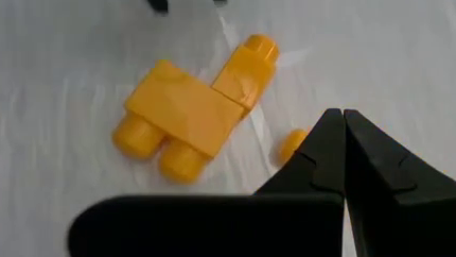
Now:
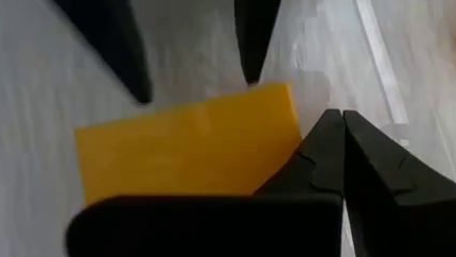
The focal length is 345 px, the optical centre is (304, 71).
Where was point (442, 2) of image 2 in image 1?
[210, 64]
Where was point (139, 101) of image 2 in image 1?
moved
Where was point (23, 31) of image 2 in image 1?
out of view
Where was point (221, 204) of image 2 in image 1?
on the gripper
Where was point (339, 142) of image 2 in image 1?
on the gripper
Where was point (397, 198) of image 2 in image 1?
on the gripper
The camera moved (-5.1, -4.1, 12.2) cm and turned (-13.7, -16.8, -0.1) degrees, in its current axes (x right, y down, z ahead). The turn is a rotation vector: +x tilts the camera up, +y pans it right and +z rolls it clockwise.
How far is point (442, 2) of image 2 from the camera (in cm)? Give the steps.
In image 1: (210, 64)
Lens distortion: small
With the camera's turn undone = (210, 64) rotated by (13.7, 16.8, 0.1) degrees = (313, -19)
Disparity in x = 313 - 442 = -129 px
Pixels from centre = 313 - 304 = 9 px
Depth = (focal length · move right - pixels from centre · move ahead) / disparity = (345 · (-5.1) - 9 · 12.2) / (-129) = (-1759.5 - 109.8) / (-129) = -1869.3 / (-129) = 14.5 cm
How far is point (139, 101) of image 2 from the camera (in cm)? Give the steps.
In image 1: it moved, so can't triangulate
Depth by eye ≈ 10.4 cm
